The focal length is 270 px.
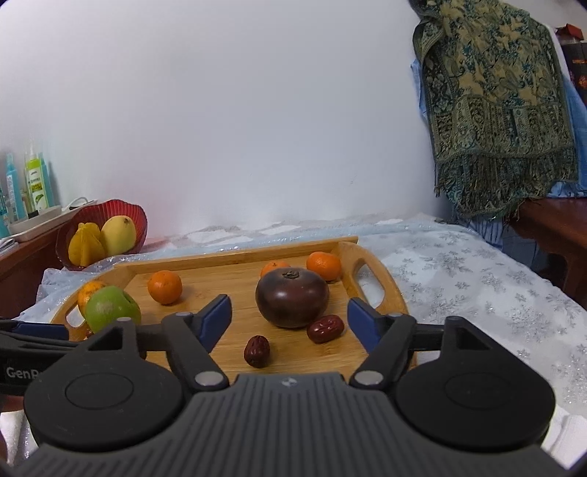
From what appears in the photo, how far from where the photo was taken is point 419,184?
0.663m

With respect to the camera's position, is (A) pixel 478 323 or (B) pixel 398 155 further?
(B) pixel 398 155

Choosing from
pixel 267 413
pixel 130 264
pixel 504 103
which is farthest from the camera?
pixel 504 103

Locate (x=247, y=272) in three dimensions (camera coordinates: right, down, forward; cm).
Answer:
(-5.7, 4.9, 35.3)

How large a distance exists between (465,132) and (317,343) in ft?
1.800

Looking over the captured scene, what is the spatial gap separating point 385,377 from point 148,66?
793 millimetres

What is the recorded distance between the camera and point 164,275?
288 millimetres

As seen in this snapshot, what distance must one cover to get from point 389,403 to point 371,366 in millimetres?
15

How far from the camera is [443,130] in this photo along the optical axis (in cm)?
56.5

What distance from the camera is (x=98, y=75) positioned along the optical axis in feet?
1.771

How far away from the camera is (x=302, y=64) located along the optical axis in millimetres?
567

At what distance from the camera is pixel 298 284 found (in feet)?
0.742

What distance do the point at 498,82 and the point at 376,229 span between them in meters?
0.540

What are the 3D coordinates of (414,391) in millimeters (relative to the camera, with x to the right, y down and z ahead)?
(28, 35, 49)

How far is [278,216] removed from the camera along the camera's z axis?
0.688 meters

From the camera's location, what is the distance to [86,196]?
65.4 cm

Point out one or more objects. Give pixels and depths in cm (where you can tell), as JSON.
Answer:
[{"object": "snowflake tablecloth", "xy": [477, 293], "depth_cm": 25.2}, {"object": "wooden tray", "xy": [388, 289], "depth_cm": 22.5}, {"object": "date", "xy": [256, 350], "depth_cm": 19.2}, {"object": "dark purple fruit", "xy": [291, 296], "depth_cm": 22.0}, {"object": "green apple", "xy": [109, 307], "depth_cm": 20.2}, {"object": "red bowl", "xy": [137, 219]}]

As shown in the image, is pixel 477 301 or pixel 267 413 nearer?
pixel 267 413
